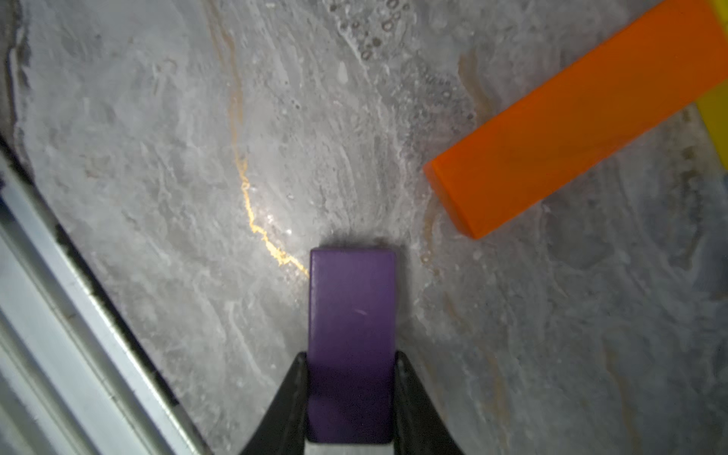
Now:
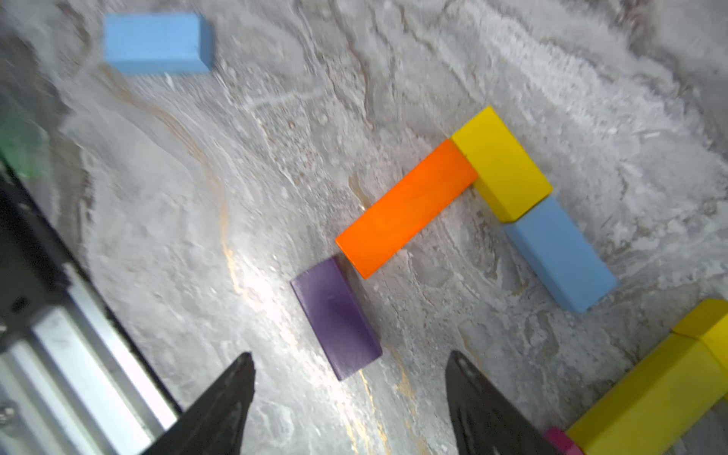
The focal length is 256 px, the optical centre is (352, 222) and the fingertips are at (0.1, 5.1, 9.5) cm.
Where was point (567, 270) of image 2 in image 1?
out of view
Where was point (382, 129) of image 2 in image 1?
out of view
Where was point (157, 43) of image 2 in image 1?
out of view
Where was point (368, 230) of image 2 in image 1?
[495, 153]
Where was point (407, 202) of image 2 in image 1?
[577, 111]
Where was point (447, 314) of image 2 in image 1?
[588, 313]
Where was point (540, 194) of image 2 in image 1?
out of view
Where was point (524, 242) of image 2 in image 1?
out of view
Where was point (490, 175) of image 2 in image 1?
out of view
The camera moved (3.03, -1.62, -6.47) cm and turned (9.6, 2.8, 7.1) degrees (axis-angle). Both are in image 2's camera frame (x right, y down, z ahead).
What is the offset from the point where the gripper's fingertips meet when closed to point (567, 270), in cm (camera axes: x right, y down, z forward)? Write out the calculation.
Same point in image 1: out of view, so can't triangulate
Depth ≈ 14.7 cm
Right of the camera ≈ 12.4 cm
Down from the camera ≈ 2.6 cm
Offset = (right, down, depth) - fingertips = (12.4, 2.6, 14.7) - (0.1, 5.1, 9.5) = (12.3, -2.5, 5.2) cm
Between the fingers? no
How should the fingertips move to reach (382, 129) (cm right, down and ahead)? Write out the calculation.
Same point in image 1: out of view, so can't triangulate
Depth ≈ 16.9 cm
Right of the camera ≈ 2.0 cm
Down from the camera ≈ -5.7 cm
Offset = (right, down, depth) - fingertips = (2.0, -5.7, 16.9) - (0.1, 5.1, 9.5) = (1.9, -10.8, 7.4) cm
Between the fingers? no
